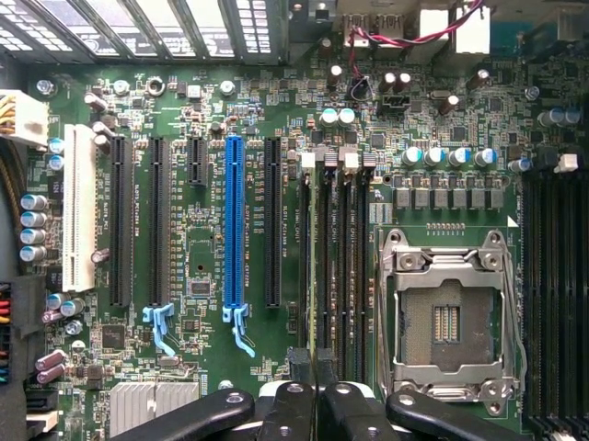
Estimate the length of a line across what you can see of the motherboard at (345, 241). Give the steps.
Real span ≈ 27.3 cm
Edge pixels: (24, 247), (522, 238)
Apparent span = √((522 - 24)² + (247 - 238)²) = 498 px
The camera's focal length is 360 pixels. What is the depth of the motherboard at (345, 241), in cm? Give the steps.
Depth = focal length × real span / apparent span = 360 × 27.3 / 498 = 19.7 cm
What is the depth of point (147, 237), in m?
0.200
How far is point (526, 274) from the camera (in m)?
0.203
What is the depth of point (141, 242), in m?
0.200
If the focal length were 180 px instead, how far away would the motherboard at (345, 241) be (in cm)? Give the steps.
Depth = focal length × real span / apparent span = 180 × 27.3 / 498 = 9.9 cm
